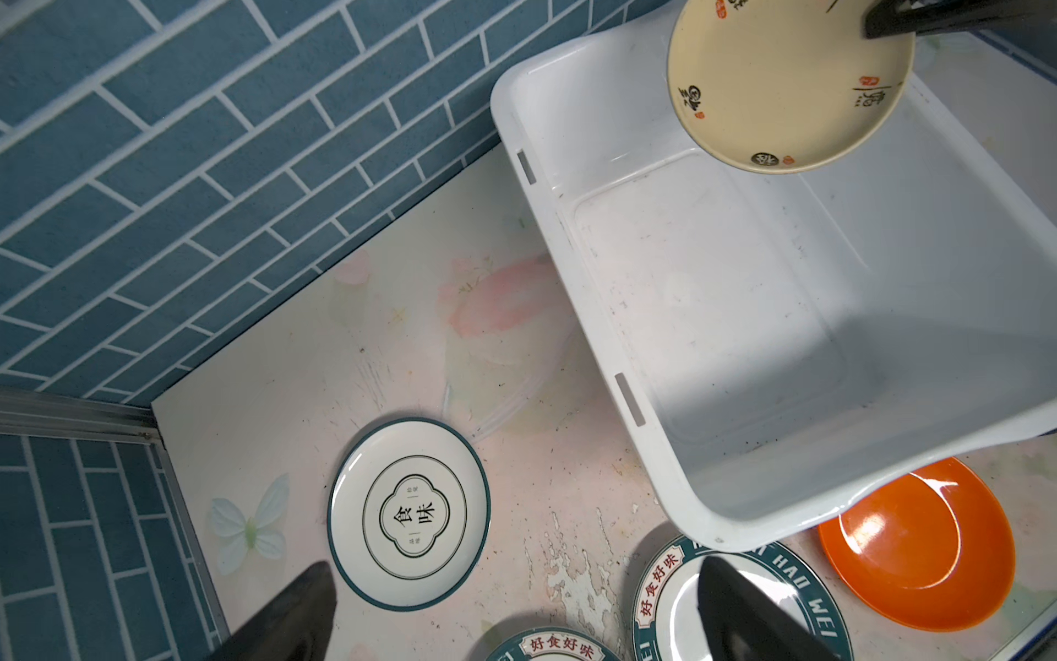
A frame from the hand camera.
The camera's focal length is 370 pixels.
Q1. Sliding the white plastic bin at [820, 320] straight sideways out of the frame, which way is the shorter trip, left or right?
A1. right

Q2. Swinging the camera left or right would put the orange plate at [919, 549] farther from the centre of view. Which is it?
A2. left

